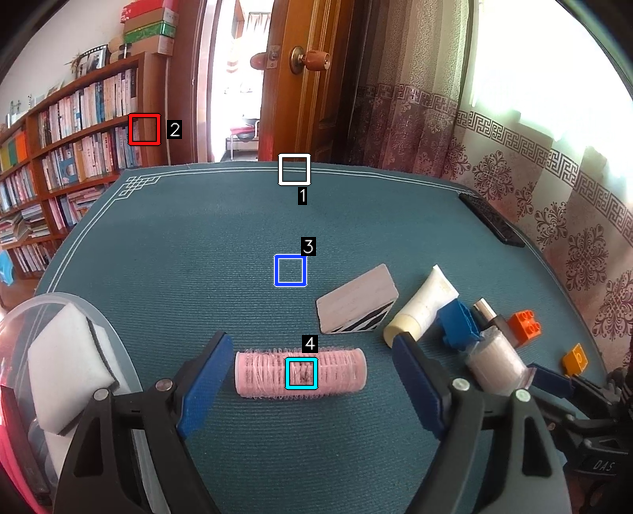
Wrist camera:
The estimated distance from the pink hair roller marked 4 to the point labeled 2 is 1030 millimeters.
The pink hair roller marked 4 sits 116 millimeters from the camera.
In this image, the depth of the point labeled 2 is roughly 654 millimeters.
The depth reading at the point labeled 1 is 381 millimeters.
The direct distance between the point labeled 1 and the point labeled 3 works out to 244 millimeters.
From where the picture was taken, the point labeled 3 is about 205 millimeters away.
